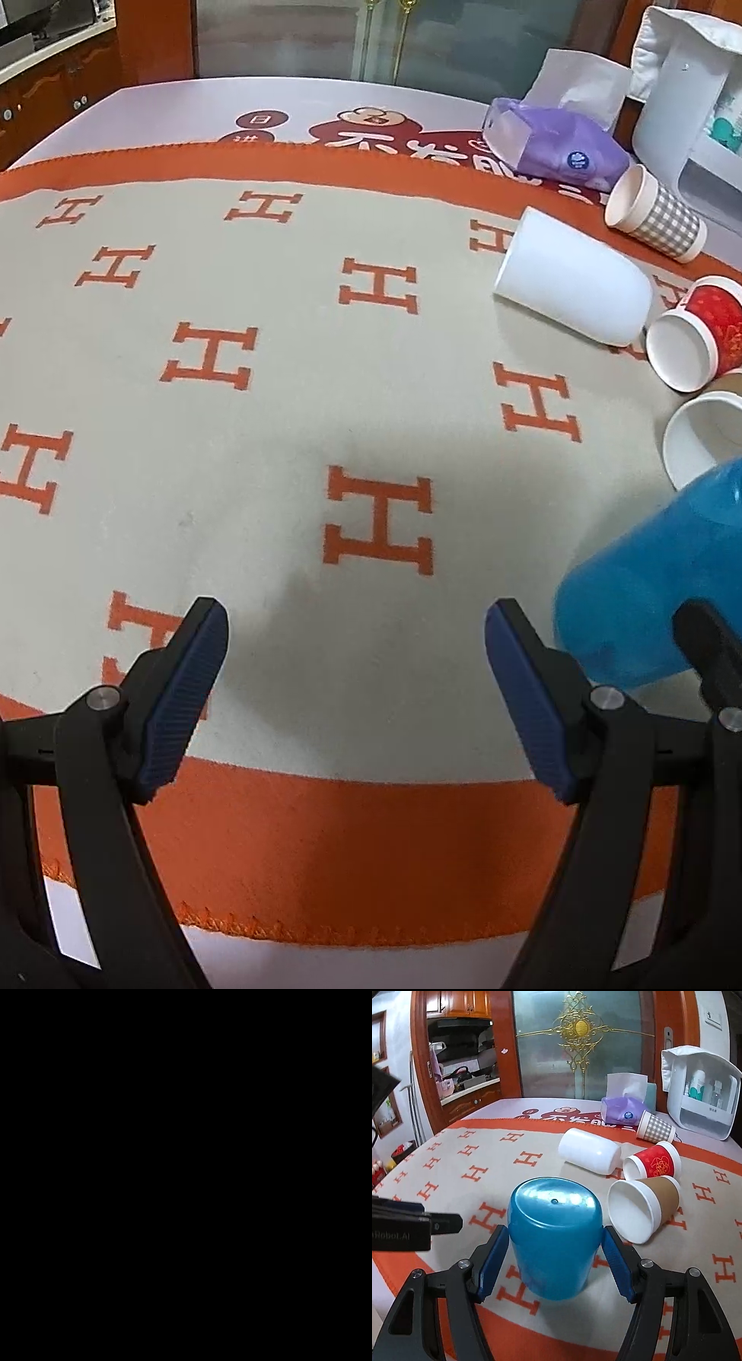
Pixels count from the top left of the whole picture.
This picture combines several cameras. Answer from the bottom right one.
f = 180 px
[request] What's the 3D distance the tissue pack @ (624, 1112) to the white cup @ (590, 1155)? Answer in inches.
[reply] 10.6in.
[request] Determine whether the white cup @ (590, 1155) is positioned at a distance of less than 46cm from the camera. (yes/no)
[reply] Yes.
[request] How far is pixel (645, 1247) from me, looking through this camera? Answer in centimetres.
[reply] 18.3cm.
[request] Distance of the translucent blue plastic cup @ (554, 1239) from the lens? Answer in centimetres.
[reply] 9.2cm.
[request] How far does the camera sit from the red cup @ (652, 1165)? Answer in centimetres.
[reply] 22.8cm.
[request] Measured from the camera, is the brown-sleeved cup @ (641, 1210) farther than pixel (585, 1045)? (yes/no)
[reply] No.
